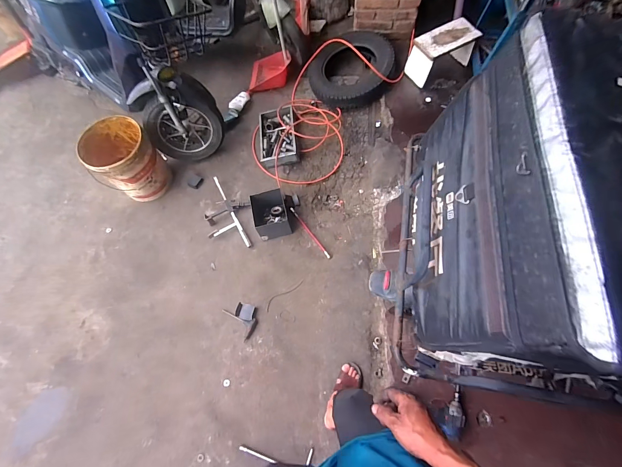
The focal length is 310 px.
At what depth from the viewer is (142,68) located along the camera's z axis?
4.303 feet

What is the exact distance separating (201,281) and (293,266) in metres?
0.464

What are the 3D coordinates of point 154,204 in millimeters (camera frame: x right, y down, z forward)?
(-873, -161, 1713)

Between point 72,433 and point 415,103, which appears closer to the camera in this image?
point 72,433

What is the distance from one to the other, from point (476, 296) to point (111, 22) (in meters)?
1.481

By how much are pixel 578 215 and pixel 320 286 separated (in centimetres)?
110.7

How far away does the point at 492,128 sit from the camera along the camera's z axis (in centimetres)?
44.1

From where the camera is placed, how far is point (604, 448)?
3.303 ft

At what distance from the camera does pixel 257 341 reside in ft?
4.416

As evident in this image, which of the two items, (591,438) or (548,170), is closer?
(548,170)

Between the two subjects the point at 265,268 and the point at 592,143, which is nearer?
the point at 592,143

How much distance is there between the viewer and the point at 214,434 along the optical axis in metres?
1.225

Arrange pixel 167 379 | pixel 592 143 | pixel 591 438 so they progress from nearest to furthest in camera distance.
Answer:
pixel 592 143, pixel 591 438, pixel 167 379

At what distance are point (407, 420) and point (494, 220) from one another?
0.317m

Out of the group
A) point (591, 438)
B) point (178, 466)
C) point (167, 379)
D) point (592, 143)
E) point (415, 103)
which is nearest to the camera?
point (592, 143)

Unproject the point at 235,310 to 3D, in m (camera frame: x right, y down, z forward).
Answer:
(-0.344, 0.354, 1.402)

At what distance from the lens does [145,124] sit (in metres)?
1.546

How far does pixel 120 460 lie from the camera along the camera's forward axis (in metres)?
1.233

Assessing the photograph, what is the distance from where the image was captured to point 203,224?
62.41 inches

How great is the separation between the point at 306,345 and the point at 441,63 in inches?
64.97

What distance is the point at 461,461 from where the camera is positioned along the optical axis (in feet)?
1.301

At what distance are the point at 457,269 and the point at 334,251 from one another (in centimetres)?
98.2

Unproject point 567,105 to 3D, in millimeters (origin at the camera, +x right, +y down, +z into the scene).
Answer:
(284, -141, 339)
